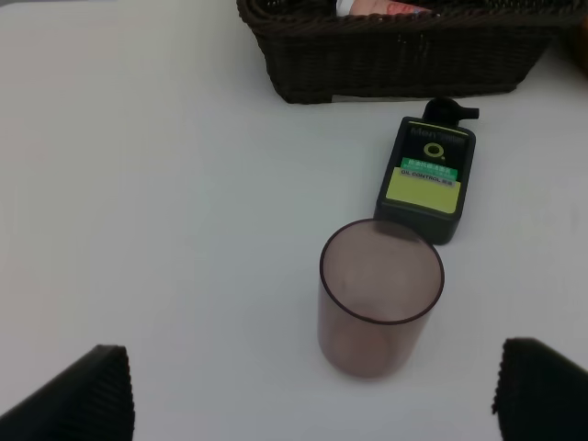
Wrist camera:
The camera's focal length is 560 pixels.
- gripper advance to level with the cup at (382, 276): 219 mm.
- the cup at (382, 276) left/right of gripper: Right.
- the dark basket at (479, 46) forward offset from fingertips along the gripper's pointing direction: 404 mm.
